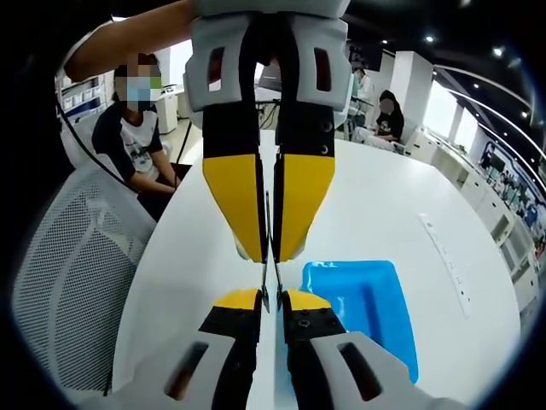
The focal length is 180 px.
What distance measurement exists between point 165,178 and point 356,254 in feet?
2.775

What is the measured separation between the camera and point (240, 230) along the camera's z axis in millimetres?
78

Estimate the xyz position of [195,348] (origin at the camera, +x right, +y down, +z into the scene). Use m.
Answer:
(-0.031, 0.054, 0.049)

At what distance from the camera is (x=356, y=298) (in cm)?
20.3

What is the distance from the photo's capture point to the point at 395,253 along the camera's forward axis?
268mm

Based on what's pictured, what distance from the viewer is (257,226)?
0.254 feet

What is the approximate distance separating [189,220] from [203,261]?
8.7cm

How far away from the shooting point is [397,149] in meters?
1.683

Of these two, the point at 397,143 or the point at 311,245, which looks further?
the point at 397,143

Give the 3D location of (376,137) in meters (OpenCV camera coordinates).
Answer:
(1.171, -0.820, 1.742)

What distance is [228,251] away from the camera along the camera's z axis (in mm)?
246

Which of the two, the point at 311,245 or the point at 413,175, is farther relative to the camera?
the point at 413,175

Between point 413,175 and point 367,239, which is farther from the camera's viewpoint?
point 413,175

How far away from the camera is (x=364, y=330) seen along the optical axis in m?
0.167

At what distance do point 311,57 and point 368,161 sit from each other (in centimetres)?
58.6

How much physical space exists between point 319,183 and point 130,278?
306mm

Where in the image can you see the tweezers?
(264,277)

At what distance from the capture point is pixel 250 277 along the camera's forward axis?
0.220 m
